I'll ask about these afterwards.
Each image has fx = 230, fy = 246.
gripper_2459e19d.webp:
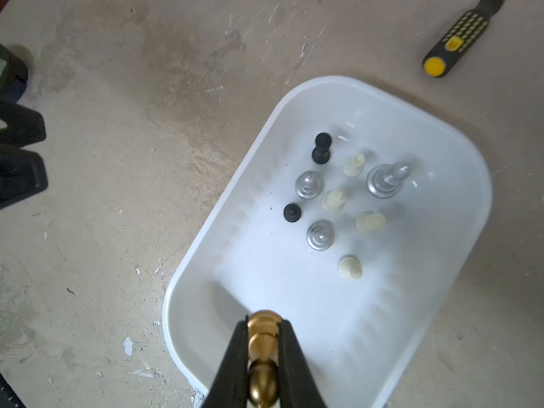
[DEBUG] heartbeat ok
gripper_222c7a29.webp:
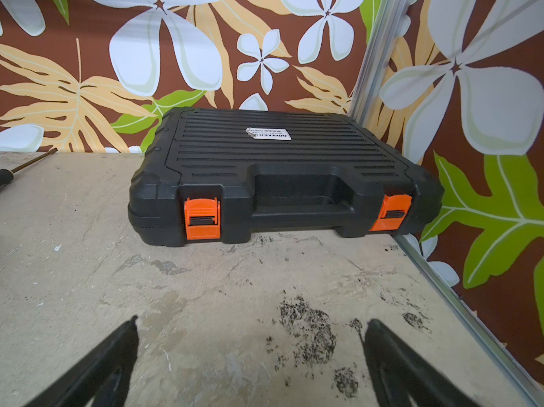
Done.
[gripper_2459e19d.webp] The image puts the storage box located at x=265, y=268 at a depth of 23.1 cm.
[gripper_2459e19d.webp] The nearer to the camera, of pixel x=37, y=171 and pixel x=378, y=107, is pixel x=37, y=171.
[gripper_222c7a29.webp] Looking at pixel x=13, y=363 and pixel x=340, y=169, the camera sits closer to pixel x=13, y=363.
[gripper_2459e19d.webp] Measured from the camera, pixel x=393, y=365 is 15.1 cm away.
